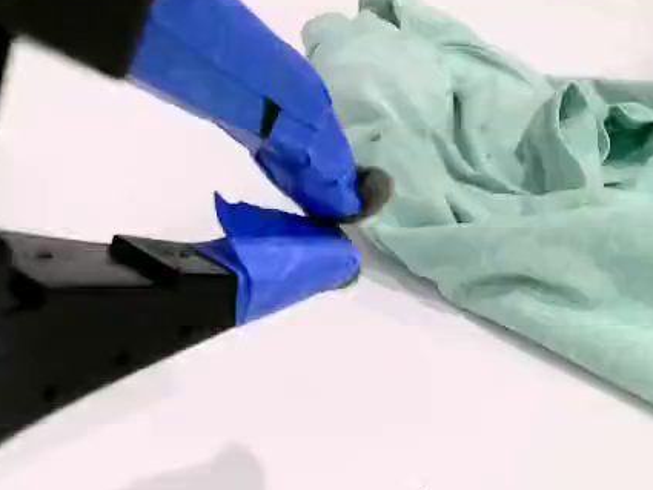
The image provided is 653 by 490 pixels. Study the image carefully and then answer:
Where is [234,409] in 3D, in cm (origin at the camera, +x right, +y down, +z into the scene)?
(-2.3, 4.7, 17.7)

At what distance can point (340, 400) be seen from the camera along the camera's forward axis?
0.582ft

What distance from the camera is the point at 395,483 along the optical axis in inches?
6.25

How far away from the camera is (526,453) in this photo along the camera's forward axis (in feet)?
0.533

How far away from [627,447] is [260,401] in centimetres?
9.6

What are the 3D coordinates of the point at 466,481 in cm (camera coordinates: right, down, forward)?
(3.4, 6.4, 15.8)

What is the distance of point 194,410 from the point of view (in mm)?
177

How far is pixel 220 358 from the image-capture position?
7.41 inches

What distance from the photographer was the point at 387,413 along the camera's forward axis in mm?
173

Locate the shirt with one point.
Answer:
(629,248)

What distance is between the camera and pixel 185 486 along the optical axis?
0.532ft

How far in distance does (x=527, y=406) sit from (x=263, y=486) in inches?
2.81

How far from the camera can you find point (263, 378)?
0.183 m

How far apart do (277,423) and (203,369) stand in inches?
1.09
